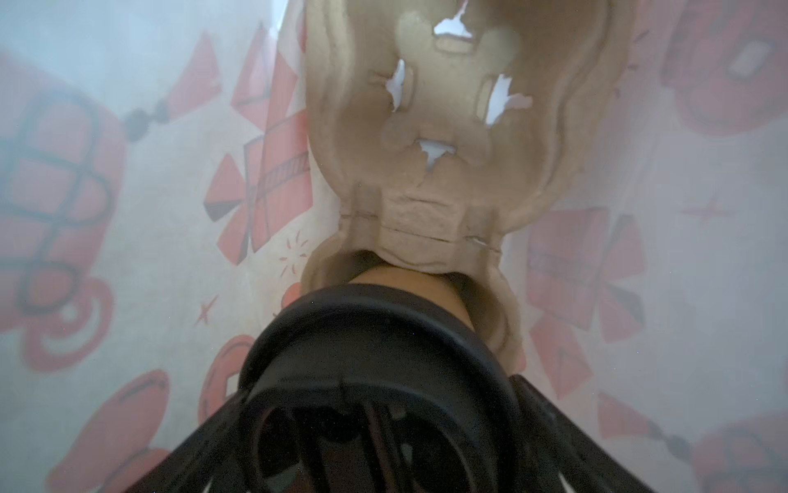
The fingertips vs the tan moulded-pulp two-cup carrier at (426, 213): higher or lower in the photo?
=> lower
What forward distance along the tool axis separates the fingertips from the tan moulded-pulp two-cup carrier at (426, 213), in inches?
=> 1.5 inches
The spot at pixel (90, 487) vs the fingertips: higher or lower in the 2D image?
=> lower
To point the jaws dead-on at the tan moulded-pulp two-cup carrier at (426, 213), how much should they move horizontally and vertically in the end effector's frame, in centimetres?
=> 1.6 centimetres to the right; 4.7 centimetres up
